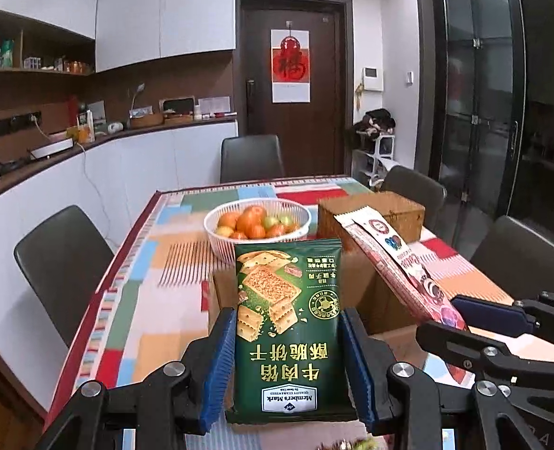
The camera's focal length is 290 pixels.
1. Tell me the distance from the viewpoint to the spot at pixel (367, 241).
Approximately 14.9 centimetres.
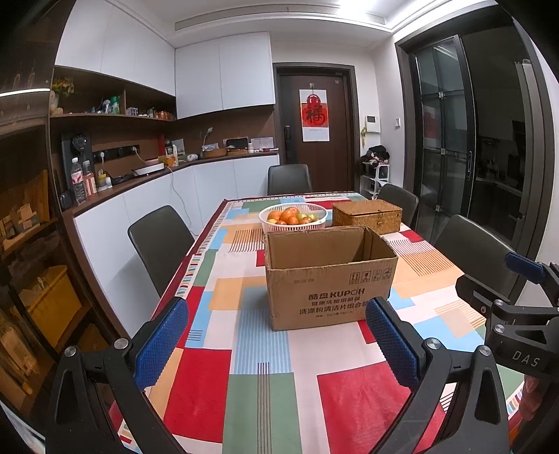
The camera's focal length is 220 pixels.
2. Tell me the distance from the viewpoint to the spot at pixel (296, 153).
Approximately 245.2 centimetres.
